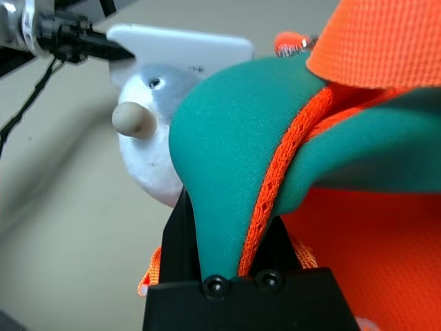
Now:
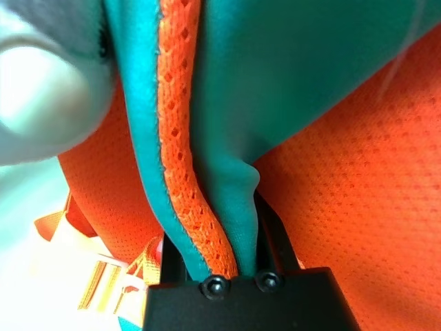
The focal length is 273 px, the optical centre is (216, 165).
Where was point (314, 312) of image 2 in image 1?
on the gripper
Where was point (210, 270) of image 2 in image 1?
moved
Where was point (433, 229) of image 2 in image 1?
out of view
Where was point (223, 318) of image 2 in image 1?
on the gripper
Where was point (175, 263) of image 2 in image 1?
on the gripper
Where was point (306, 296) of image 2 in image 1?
on the gripper
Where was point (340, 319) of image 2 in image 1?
on the gripper
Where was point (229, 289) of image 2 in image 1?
on the gripper
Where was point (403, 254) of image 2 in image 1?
out of view
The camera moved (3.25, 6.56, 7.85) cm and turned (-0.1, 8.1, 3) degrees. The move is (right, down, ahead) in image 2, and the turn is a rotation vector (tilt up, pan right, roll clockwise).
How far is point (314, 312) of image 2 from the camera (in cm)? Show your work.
Match in image 1: it moves with the camera, so can't triangulate
Estimated depth ≈ 6.4 cm
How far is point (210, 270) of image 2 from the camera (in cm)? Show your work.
Match in image 1: it moved, so can't triangulate
Estimated depth ≈ 7.6 cm
